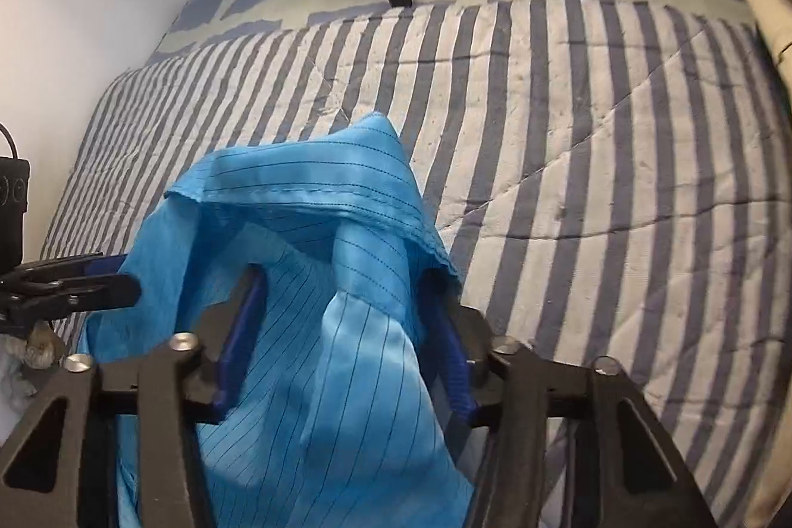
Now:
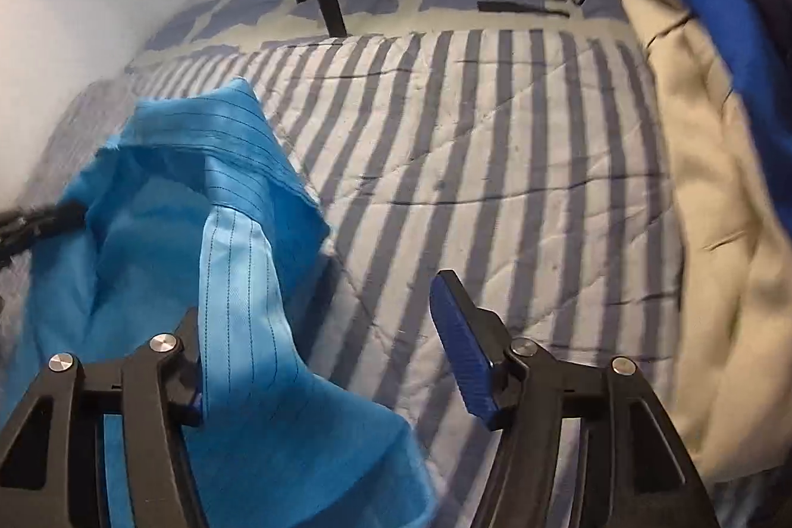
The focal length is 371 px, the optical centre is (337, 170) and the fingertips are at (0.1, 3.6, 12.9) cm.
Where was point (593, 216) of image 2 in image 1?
[719, 250]
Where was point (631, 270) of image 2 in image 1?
[745, 311]
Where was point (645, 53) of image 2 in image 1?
[768, 49]
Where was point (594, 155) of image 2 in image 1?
[719, 173]
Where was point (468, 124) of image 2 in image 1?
[585, 128]
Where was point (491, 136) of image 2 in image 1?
[613, 146]
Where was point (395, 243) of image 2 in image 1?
[514, 290]
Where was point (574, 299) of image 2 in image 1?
[694, 348]
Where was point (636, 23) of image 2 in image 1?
[757, 11]
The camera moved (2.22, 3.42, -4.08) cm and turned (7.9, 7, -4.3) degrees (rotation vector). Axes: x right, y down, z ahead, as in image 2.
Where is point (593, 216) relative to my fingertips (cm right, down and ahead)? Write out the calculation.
Match in image 1: (719, 250)
Lens distortion: too large to triangulate
Depth by eye ≈ 13.4 cm
Right of the camera ≈ 11.3 cm
Down from the camera ≈ 2.0 cm
Offset = (right, down, depth) - fingertips = (11.3, 2.0, 13.4) - (0.1, 3.6, 12.9) = (11.2, -1.6, 0.5) cm
Would closing now pinch that exact spot? no
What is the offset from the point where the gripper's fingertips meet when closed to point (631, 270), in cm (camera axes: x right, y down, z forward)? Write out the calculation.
Match in image 1: (745, 311)
Lens distortion: too large to triangulate
Depth by eye ≈ 11.4 cm
Right of the camera ≈ 12.2 cm
Down from the camera ≈ 4.2 cm
Offset = (right, down, depth) - fingertips = (12.2, 4.2, 11.4) - (0.1, 3.6, 12.9) = (12.1, 0.6, -1.5) cm
Would closing now pinch that exact spot? no
